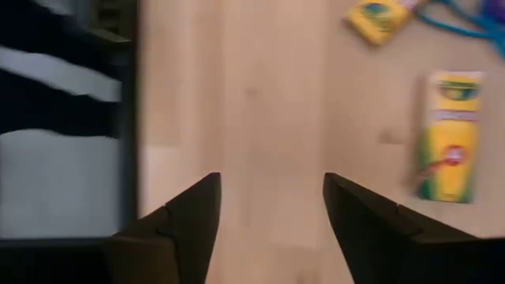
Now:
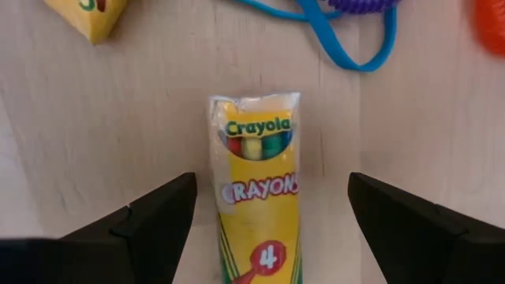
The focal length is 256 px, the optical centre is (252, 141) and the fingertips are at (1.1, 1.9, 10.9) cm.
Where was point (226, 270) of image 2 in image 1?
[422, 157]
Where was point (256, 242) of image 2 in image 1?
[448, 143]
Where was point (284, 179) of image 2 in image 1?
[470, 113]
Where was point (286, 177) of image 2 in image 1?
[472, 112]
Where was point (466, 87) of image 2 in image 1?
out of view
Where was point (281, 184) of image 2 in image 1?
[468, 115]
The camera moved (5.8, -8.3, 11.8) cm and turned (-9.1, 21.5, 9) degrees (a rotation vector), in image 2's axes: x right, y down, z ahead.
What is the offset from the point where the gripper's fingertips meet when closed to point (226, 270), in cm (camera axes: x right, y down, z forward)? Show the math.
In image 1: (422, 157)
Lens distortion: small
Corrected for the turn = (422, 157) rotated by (9.1, -21.5, -9) degrees = (305, 100)
Shift in y = 100 − 270 = -170 px
Pixels from centre = 100 − 141 = -41 px
Depth = (focal length × move down − pixels from centre × move ahead) ÷ shift = (256 × (-8.3) − (-41) × 11.8) ÷ (-170) = (-2124.8 − (-483.8)) ÷ (-170) = -1641 ÷ (-170) = 9.7 cm
Right of the camera = (x − centre x) × depth ÷ focal length = (226 − 252) × 9.7 ÷ 256 = -1.0 cm
Down from the camera = (y − centre y) × depth ÷ focal length = (270 − 141) × 9.7 ÷ 256 = 4.9 cm
Offset = (right, down, depth) − fingertips = (-1.0, 4.9, 9.7) − (1.1, 1.9, 10.9) = (-2.1, 3.0, -1.2) cm
Between the fingers? no
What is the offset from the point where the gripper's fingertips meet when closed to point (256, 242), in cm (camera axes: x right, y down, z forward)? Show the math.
In image 1: (448, 143)
Lens distortion: small
Corrected for the turn = (448, 143) rotated by (9.1, -21.5, -9) degrees = (323, 86)
Shift in y = 86 − 242 = -156 px
Pixels from centre = 86 − 141 = -55 px
Depth = (focal length × move down − pixels from centre × move ahead) ÷ shift = (256 × (-8.3) − (-55) × 11.8) ÷ (-156) = (-2124.8 − (-649)) ÷ (-156) = -1475.8 ÷ (-156) = 9.5 cm
Right of the camera = (x − centre x) × depth ÷ focal length = (256 − 252) × 9.5 ÷ 256 = 0.1 cm
Down from the camera = (y − centre y) × depth ÷ focal length = (242 − 141) × 9.5 ÷ 256 = 3.7 cm
Offset = (right, down, depth) − fingertips = (0.1, 3.7, 9.5) − (1.1, 1.9, 10.9) = (-1.0, 1.8, -1.4) cm
Between the fingers? maybe
